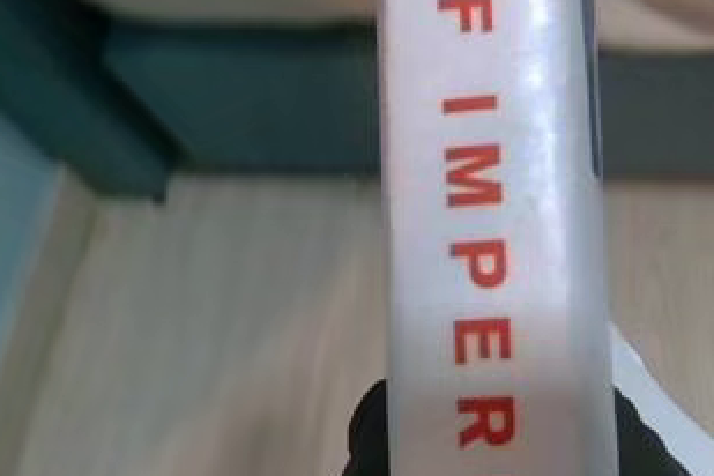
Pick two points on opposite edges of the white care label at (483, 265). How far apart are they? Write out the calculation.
True size ≈ 1.6 cm
Edge pixels: (392, 269), (604, 262)
Size in the image = √((604 - 392)² + (269 - 262)²) = 212 px
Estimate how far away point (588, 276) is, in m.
0.068
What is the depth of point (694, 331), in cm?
78.1
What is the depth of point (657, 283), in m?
0.807
